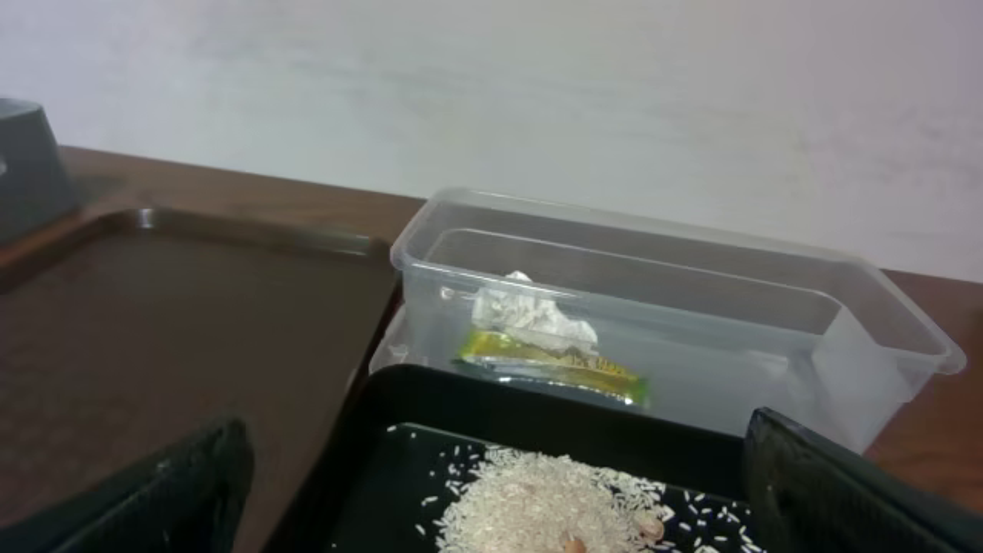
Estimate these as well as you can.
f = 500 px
Query: In this image, is the large dark brown serving tray @ 186,320 less than 200 mm from the tips of the fingers?
(A) Yes (B) No
Result: B
Query: Can you confirm the black tray @ 357,512 lies to the right of the end effector?
(A) No (B) Yes
Result: A
Query: What's the along-axis gap between the gripper tips and the black tray @ 357,512?
(A) 241 mm (B) 522 mm (C) 111 mm
Result: C
Query: by how far is the black tray @ 357,512 above or below the gripper axis in the wrist cam image
(A) down: 149 mm (B) up: 149 mm
Result: A
